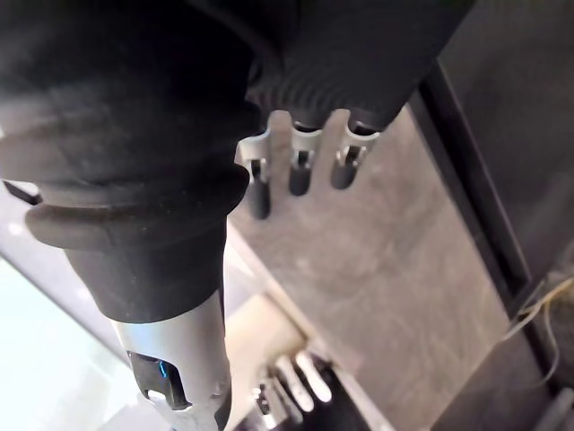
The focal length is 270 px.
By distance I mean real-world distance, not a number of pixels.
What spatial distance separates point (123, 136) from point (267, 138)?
9.8 cm

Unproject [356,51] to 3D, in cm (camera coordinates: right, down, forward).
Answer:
(1.8, -4.2, 6.4)

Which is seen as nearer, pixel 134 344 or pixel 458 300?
pixel 134 344

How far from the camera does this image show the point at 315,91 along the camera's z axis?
7.6cm

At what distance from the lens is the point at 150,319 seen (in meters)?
0.066

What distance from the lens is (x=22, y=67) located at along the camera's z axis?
37 millimetres

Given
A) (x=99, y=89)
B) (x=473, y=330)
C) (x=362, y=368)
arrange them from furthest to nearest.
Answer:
(x=473, y=330)
(x=362, y=368)
(x=99, y=89)

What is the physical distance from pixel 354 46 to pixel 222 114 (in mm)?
36

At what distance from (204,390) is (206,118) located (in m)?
0.079

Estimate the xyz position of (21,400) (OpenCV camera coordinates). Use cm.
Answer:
(-50.7, 33.7, 50.9)

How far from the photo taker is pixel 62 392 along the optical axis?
52.9 cm

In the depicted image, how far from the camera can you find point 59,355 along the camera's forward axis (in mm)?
523

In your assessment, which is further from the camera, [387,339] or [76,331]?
[76,331]

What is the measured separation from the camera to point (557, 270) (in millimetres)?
758

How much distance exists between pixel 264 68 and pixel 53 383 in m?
0.727

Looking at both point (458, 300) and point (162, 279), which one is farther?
point (458, 300)

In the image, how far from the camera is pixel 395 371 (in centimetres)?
22.7

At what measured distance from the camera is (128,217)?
0.167 ft

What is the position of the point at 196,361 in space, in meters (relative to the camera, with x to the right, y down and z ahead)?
(-0.024, 0.038, 0.077)

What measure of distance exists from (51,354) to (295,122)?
2.194 ft

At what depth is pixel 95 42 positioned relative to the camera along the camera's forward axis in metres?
0.037

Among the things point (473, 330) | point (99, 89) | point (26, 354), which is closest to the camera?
point (99, 89)
